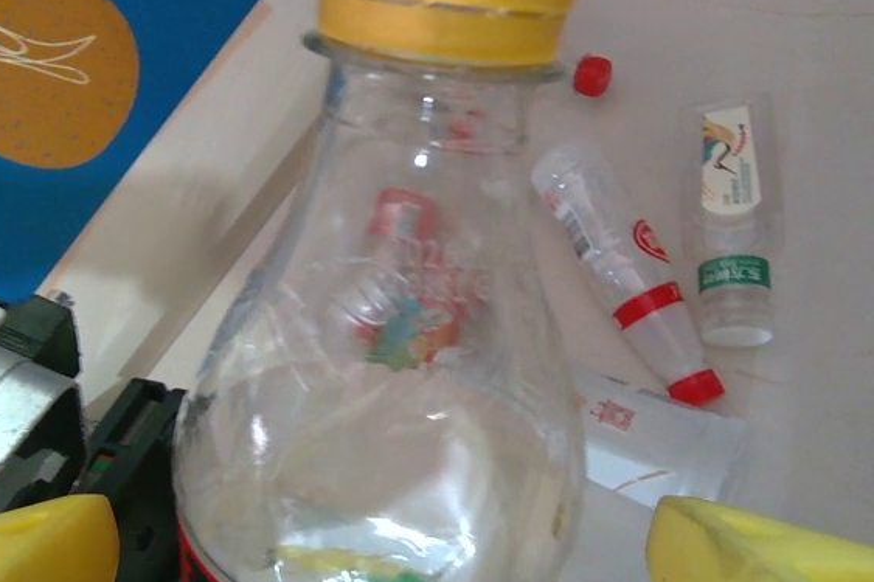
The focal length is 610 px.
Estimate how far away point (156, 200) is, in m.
0.628
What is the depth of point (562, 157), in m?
0.439
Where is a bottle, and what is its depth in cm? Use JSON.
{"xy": [620, 253], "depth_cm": 40.3}
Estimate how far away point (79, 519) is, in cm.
8.4
